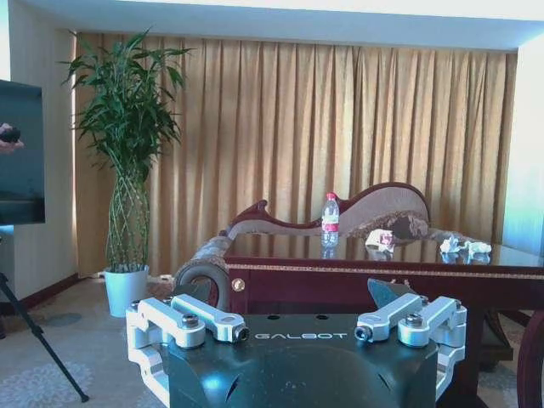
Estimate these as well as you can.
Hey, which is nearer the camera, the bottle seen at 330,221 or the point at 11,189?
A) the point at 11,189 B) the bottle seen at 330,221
B
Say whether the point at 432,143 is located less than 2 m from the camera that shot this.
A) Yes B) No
B
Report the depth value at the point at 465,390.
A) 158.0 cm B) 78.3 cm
A
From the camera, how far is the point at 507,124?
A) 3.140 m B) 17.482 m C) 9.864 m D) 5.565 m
A
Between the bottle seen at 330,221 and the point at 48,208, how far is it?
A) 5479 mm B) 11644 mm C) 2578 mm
C
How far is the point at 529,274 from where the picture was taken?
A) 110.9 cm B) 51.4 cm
A
